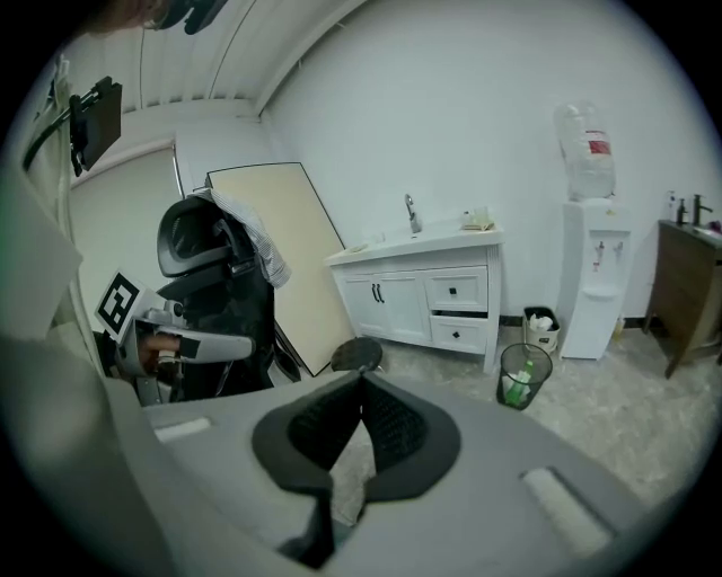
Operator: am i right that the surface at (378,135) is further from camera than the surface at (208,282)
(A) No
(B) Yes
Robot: (B) Yes
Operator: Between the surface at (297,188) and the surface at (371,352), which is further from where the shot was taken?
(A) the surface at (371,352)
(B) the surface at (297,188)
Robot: (B) the surface at (297,188)
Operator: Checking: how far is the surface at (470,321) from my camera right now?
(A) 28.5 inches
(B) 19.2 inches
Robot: (A) 28.5 inches
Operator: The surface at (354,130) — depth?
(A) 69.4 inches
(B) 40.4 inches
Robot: (B) 40.4 inches
